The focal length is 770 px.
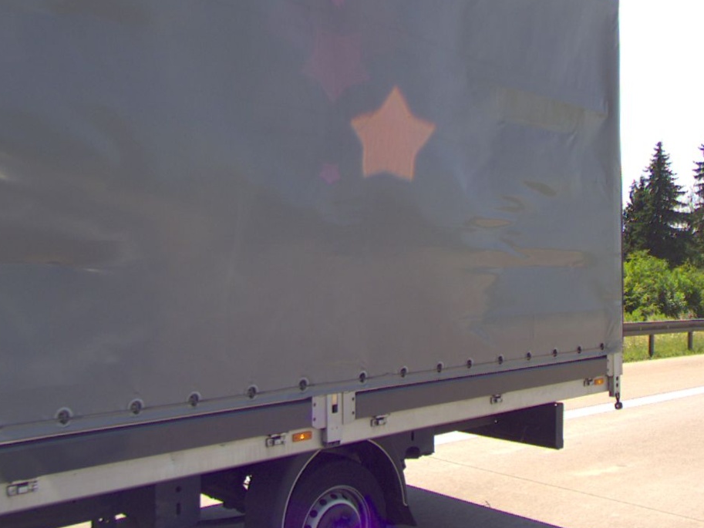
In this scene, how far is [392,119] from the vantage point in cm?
341

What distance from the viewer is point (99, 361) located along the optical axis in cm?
250

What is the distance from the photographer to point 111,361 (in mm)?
2533

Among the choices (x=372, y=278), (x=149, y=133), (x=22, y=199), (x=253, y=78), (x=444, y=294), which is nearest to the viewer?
(x=22, y=199)

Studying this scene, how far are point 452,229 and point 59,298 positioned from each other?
1.91 metres

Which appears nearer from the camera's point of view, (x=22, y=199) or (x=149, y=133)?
(x=22, y=199)

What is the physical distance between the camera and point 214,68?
2.82 m

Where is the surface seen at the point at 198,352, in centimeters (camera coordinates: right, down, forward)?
(-57, 31, 279)

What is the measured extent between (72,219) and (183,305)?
1.70 ft

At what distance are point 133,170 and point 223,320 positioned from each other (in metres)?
0.65

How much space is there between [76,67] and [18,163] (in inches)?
14.0

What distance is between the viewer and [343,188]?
322 centimetres

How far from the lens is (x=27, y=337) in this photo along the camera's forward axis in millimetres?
2346

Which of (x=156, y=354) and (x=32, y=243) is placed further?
(x=156, y=354)

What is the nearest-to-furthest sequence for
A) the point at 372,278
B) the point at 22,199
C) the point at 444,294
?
the point at 22,199 → the point at 372,278 → the point at 444,294

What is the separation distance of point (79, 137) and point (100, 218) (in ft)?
0.86

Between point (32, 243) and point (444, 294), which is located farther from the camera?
point (444, 294)

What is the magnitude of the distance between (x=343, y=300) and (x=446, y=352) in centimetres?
70

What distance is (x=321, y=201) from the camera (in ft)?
10.3

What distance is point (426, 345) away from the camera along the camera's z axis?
363 cm

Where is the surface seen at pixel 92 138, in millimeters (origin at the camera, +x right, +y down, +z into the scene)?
(-840, -391, 2448)

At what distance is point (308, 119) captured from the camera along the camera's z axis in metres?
3.08

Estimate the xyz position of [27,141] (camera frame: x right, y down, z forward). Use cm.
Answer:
(-99, -36, 231)
